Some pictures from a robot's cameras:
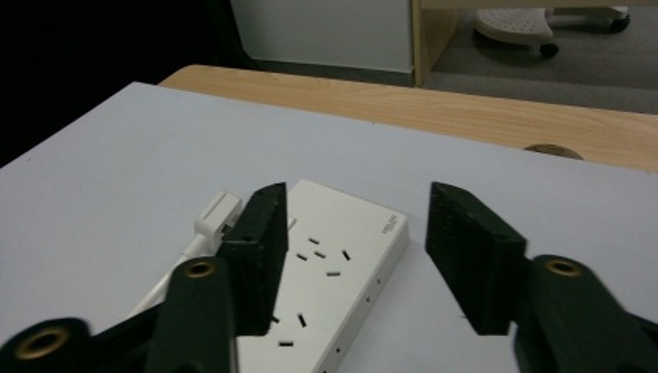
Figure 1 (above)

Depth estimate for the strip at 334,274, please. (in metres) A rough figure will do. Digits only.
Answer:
0.19
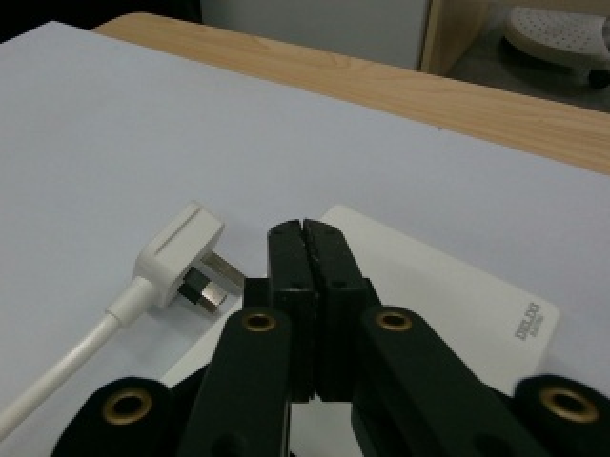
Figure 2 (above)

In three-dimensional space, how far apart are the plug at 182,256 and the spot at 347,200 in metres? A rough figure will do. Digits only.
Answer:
0.09
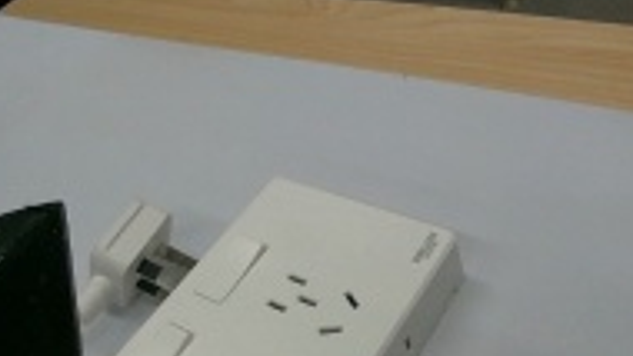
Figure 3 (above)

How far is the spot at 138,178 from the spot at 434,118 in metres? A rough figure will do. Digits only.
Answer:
0.15
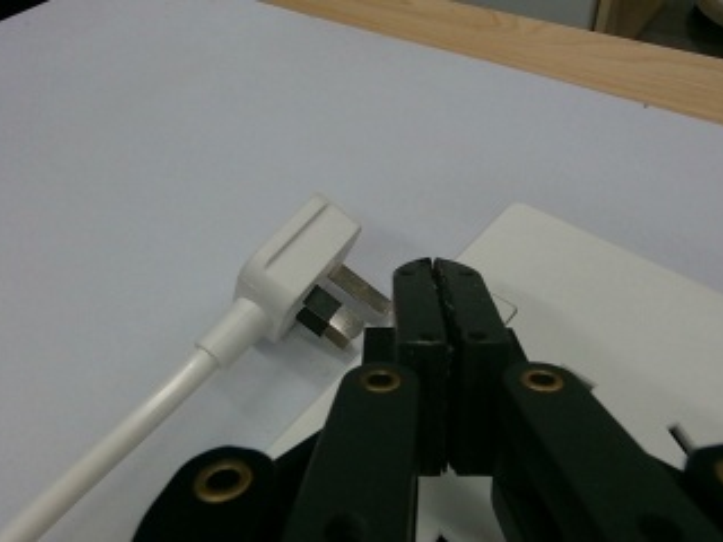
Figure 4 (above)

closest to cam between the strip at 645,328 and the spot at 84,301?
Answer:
strip at 645,328
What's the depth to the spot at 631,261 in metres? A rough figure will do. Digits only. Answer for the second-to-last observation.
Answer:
0.26
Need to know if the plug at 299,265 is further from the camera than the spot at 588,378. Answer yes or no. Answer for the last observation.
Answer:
yes
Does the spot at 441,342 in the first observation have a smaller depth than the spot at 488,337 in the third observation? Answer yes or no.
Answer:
yes
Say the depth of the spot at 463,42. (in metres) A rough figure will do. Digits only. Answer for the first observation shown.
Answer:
1.65
